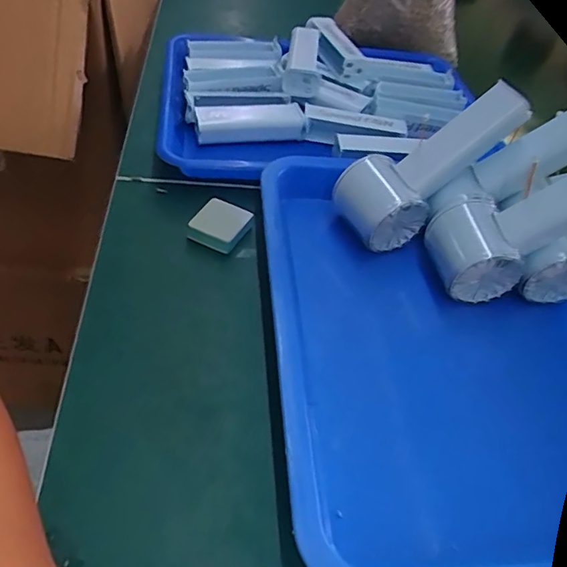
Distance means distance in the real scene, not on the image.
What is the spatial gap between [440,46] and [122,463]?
0.636m

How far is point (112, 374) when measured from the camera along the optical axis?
1.042 feet

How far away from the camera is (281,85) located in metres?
0.518

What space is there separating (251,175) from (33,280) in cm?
49.1

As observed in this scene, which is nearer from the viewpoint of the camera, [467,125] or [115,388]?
[115,388]

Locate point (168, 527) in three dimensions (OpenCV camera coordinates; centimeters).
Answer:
(-5.9, 12.6, 26.3)

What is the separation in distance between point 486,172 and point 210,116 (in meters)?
0.247

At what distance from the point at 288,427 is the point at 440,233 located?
0.678ft

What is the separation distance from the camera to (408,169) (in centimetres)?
39.3

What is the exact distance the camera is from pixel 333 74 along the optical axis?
55.9 cm

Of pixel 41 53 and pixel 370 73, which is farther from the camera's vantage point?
pixel 370 73

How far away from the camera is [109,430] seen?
292 millimetres

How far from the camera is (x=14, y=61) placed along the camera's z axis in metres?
0.469

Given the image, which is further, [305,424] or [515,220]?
[515,220]

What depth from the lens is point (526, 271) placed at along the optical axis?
0.360m

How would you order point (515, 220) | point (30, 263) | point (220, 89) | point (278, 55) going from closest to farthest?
point (515, 220), point (220, 89), point (278, 55), point (30, 263)

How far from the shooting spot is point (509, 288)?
374mm

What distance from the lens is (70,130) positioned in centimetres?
48.0

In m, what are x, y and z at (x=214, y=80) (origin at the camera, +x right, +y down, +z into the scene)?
(-0.068, -0.201, 0.505)

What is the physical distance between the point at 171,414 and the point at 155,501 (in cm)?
5.0

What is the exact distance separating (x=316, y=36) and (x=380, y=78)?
0.314ft

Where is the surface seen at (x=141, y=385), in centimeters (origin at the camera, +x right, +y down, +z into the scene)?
(-8.7, 6.3, 31.4)

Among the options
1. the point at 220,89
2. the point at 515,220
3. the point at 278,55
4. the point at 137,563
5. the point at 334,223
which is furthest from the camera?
the point at 278,55
